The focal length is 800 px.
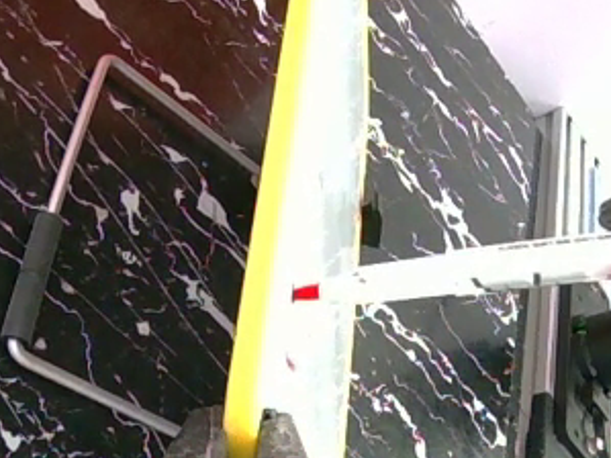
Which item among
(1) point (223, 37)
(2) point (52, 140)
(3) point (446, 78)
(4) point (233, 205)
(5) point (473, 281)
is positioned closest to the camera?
(5) point (473, 281)

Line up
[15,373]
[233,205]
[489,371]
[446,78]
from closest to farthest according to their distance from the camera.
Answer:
[15,373]
[233,205]
[489,371]
[446,78]

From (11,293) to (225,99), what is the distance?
7.00 inches

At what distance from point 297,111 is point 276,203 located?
24mm

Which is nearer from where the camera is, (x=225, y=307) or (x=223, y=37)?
(x=225, y=307)

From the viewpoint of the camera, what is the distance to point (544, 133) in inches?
32.58

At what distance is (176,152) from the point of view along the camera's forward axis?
14.43 inches

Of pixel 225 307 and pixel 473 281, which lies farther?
pixel 225 307

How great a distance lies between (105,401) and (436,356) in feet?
0.814

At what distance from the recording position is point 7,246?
0.908ft

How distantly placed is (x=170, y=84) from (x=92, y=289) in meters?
0.125

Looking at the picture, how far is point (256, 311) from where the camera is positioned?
5.42 inches

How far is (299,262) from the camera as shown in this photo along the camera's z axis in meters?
0.165

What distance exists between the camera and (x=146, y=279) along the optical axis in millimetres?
322

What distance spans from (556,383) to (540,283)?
429mm

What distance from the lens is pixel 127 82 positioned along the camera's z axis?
1.180 ft

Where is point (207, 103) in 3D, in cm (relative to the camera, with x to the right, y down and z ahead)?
(-4.9, -6.1, 39.8)

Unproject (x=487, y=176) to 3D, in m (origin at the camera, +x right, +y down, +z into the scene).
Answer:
(0.140, -0.039, 0.640)

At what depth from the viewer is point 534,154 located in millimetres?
744

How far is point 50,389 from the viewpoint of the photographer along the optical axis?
0.266 metres

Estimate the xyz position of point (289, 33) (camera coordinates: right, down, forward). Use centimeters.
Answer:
(-0.4, -4.2, 18.1)

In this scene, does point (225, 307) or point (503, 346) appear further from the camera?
point (503, 346)

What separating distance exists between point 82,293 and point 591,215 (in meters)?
0.617
